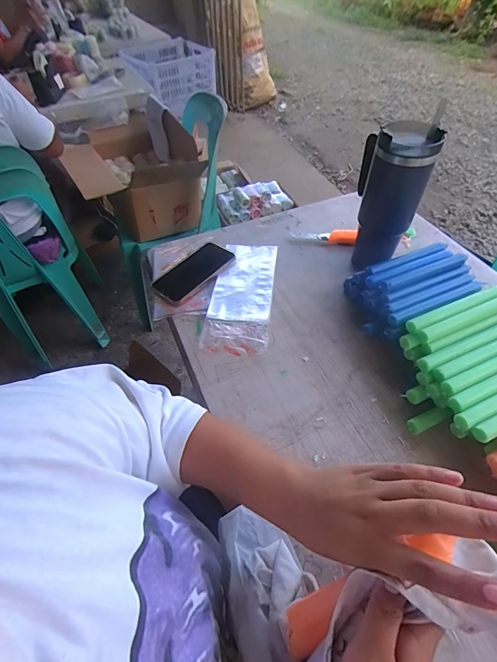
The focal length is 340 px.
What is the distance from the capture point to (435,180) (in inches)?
87.26

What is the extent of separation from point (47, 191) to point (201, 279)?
2.177 ft

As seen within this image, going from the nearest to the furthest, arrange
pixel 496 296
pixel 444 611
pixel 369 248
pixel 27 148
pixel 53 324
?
pixel 444 611, pixel 496 296, pixel 369 248, pixel 27 148, pixel 53 324

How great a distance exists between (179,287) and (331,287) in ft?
0.901

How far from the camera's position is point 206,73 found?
1.834 meters

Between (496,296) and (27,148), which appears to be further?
(27,148)

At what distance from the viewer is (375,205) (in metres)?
0.565

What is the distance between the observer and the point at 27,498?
0.648 ft

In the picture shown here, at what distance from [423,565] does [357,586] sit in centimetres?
6.5

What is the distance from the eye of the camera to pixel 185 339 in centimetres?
55.1

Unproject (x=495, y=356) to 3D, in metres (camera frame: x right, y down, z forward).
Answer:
(0.320, 0.034, 0.444)

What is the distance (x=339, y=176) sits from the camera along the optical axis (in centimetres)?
234.3

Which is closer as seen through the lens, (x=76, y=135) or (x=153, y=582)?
(x=153, y=582)

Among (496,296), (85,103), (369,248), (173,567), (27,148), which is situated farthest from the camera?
(85,103)

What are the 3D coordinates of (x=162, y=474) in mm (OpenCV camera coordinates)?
(-86, 144, 344)

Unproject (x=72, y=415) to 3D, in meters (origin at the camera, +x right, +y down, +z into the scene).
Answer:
(-0.133, 0.064, 0.259)

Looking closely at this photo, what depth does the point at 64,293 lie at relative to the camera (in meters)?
1.198

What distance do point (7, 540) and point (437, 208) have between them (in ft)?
7.801

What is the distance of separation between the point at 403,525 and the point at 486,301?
15.62 inches

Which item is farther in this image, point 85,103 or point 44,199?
point 85,103

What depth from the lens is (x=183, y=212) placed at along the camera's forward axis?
1.219 metres

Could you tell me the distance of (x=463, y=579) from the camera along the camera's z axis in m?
0.188

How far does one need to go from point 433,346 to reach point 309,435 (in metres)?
0.200
